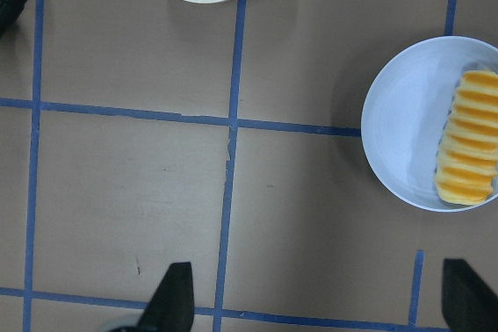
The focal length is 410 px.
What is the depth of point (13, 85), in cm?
49.0
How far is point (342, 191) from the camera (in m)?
0.493
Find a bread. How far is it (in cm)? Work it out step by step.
Pixel: (469, 156)
Endpoints: (459, 203), (487, 70)
Apparent span = √((487 - 459)² + (203 - 70)²) = 136 px
True span ≈ 15.0 cm
Depth = focal length · true span / apparent span = 410 · 15.0 / 136 = 45.2 cm
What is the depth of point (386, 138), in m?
0.481
